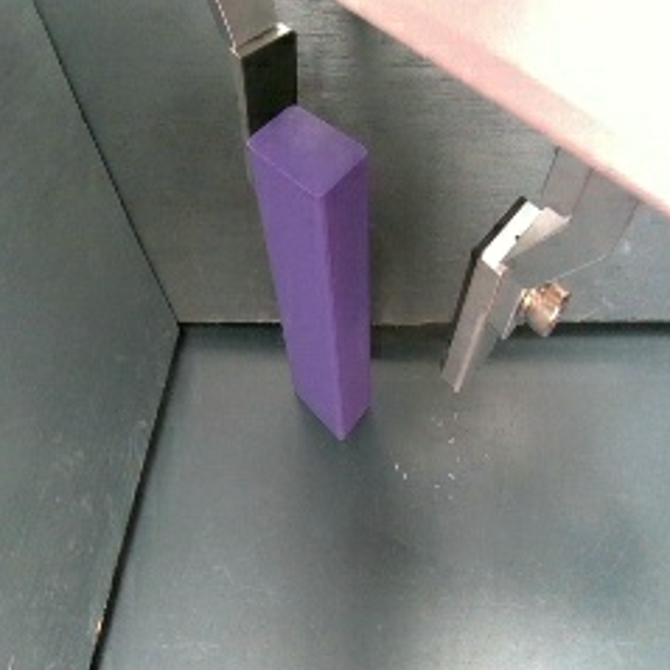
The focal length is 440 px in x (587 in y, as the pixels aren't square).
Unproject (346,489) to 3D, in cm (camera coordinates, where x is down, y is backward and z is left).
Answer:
(4.8, -18.2, -0.5)

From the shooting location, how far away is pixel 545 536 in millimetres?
168

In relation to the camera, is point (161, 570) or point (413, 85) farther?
point (413, 85)

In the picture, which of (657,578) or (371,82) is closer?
(657,578)

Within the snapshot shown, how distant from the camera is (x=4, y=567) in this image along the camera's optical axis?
140 millimetres

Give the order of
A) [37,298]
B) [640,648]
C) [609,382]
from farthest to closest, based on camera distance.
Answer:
[609,382]
[37,298]
[640,648]

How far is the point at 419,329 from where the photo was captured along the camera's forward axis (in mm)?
218

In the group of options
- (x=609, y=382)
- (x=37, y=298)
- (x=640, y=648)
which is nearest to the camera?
(x=640, y=648)

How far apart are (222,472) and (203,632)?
1.89 inches

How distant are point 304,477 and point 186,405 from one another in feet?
0.212

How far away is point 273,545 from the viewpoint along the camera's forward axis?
0.173m

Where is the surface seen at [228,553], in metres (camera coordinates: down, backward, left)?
(0.065, -0.173, 0.042)

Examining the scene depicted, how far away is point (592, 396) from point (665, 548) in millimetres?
51

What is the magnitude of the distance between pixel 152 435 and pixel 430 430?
0.413ft

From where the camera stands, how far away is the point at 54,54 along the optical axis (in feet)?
0.695

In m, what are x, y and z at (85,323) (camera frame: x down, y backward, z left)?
(-0.004, -0.184, 0.106)

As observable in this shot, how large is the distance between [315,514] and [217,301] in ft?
0.302

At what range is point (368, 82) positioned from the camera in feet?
0.658

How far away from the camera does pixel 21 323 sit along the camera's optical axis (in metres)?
0.165

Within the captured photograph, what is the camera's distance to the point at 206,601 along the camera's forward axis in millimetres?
165

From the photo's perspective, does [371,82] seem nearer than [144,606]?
No

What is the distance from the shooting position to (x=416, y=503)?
6.99 inches

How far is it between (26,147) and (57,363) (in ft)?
0.249
